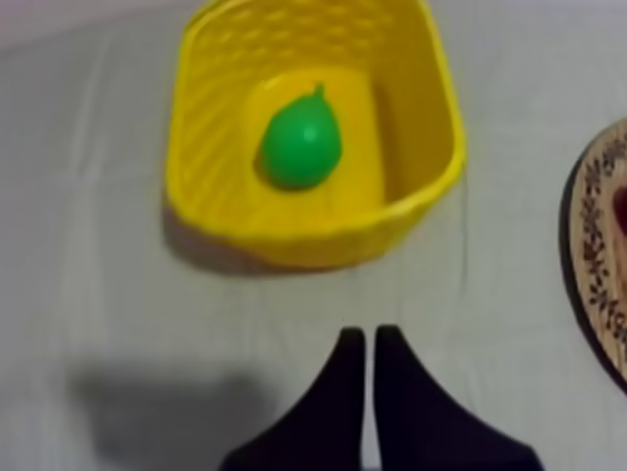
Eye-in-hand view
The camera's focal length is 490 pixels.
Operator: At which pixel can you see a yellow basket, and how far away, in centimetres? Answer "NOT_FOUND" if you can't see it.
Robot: (x=318, y=238), 28 centimeters
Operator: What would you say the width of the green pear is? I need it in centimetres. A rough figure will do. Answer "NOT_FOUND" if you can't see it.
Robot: 6 centimeters
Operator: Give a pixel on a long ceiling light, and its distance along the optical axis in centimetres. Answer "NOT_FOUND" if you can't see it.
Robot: NOT_FOUND
